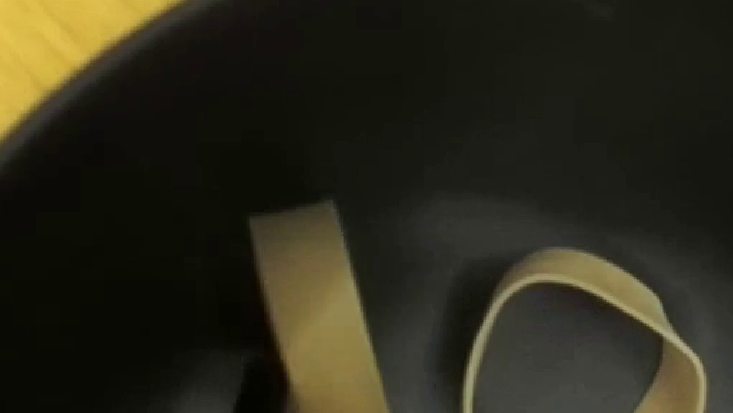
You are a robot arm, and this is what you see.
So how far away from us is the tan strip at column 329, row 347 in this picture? ~16.4cm
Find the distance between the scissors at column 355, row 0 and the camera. no scissors in this image
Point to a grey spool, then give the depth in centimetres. not in view
